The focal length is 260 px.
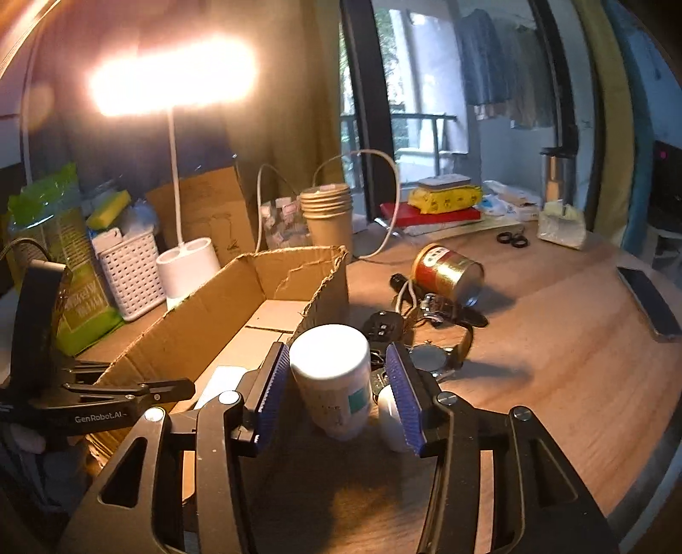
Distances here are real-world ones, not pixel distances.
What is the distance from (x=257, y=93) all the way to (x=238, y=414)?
1.623 ft

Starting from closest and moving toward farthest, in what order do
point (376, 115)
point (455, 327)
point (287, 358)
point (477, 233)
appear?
point (287, 358)
point (455, 327)
point (477, 233)
point (376, 115)

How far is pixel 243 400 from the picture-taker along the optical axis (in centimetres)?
7.6

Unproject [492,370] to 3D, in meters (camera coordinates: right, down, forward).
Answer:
(0.129, 0.076, 0.182)

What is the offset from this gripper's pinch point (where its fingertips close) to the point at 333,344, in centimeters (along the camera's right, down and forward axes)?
(-0.3, -0.3, 0.3)

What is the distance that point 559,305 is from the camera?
223 millimetres

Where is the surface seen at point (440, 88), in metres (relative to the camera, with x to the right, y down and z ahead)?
(0.952, -1.762, 1.817)

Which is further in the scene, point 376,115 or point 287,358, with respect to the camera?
point 376,115

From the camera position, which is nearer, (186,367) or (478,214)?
(186,367)

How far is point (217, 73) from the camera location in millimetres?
186

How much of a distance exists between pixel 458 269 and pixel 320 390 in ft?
0.599

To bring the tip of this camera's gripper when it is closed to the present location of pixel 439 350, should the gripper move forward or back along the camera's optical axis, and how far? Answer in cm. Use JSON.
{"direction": "forward", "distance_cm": 7.6}

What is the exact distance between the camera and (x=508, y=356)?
7.46 inches

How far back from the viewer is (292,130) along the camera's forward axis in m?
0.432

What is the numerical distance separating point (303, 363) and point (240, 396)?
0.164 feet

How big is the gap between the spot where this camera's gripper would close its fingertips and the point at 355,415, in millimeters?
42

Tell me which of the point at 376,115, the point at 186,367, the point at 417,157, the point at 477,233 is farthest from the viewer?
the point at 417,157

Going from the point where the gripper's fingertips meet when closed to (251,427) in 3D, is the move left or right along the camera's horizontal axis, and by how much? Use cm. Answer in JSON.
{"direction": "left", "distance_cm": 2.8}

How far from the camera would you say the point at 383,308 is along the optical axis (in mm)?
284

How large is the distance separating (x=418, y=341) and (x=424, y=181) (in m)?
0.326

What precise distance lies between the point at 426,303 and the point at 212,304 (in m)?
0.203

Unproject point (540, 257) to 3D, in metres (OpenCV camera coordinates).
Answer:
(0.317, -0.034, 0.321)

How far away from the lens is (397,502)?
0.358 ft

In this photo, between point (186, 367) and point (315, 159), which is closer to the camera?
point (186, 367)

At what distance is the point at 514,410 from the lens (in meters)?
0.064

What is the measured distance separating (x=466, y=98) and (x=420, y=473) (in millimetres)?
1927

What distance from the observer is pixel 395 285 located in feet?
0.992
